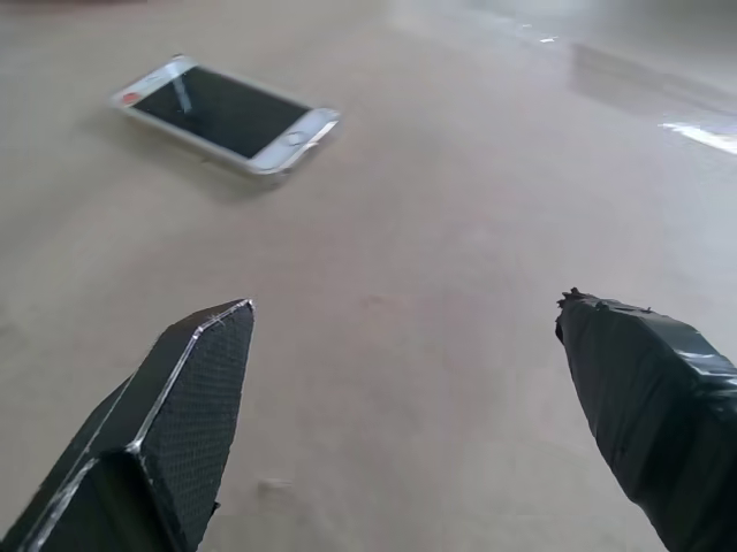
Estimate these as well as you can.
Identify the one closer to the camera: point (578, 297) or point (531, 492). Point (578, 297).
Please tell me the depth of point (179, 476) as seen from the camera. 64 mm.
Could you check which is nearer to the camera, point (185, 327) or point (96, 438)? Point (96, 438).
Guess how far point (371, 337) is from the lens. 170 mm.
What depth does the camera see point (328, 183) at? 227 mm.
